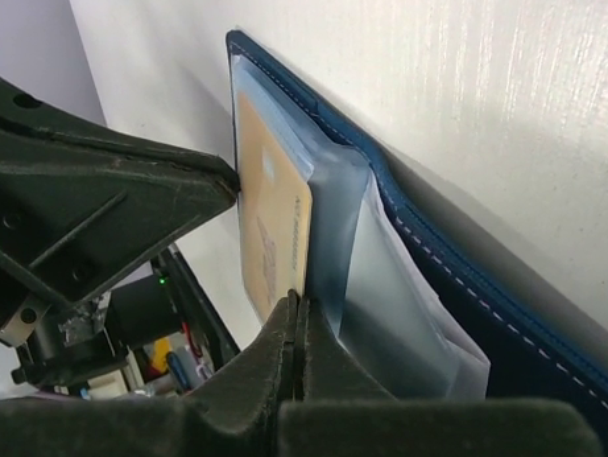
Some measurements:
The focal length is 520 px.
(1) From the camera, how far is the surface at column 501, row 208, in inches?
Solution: 3 in.
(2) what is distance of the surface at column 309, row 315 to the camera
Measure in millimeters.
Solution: 126 mm.
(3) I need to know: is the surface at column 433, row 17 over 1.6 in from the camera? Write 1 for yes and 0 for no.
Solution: 1
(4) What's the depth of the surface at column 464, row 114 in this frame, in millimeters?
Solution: 88 mm.
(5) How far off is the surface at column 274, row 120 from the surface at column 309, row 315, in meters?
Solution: 0.05 m.
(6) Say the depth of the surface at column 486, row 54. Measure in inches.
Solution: 3 in.
